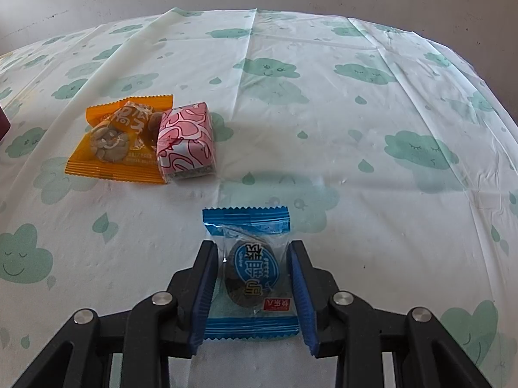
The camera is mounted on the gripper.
Input: Can you tell whether the pink-and-white wrapped block seen at (188, 147) is broader than 10 millimeters? Yes or no?
Output: yes
Input: I'm trying to figure out if the orange packet seen at (116, 147) or the blue-wrapped round snack seen at (251, 268) is closer to the camera. Which?
Output: the blue-wrapped round snack
Input: Tell me the distance from the viewpoint to the pink-and-white wrapped block seen at (188, 147). Use mm.
Output: 146 millimeters
